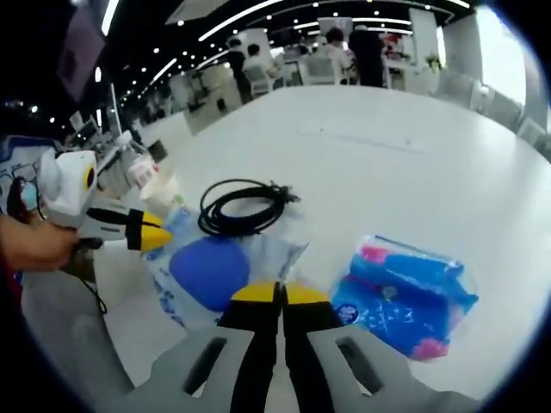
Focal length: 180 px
Input: distance camera the surface at (287, 92)
(A) 0.44m (B) 0.82m
Output: (B)
Input: Which one is closer up, the blue tissue pack at (403, 292) or the surface at (238, 192)?
(A) the surface at (238, 192) (B) the blue tissue pack at (403, 292)
Output: (B)
Input: Which sits closer to the camera, the surface at (172, 239) or the surface at (276, 114), in this frame?
(A) the surface at (276, 114) (B) the surface at (172, 239)
Output: (B)
